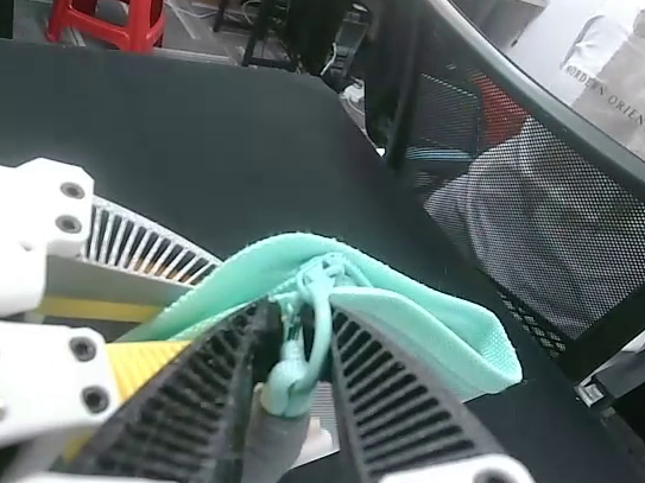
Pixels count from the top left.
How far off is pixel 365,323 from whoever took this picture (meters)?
~0.120 meters

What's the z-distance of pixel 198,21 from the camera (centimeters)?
~216.7 centimeters

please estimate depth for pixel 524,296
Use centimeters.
~70.4 centimeters

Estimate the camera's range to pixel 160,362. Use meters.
~0.116 meters

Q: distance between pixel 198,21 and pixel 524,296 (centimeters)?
~190.1 centimeters

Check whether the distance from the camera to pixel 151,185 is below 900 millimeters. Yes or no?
yes

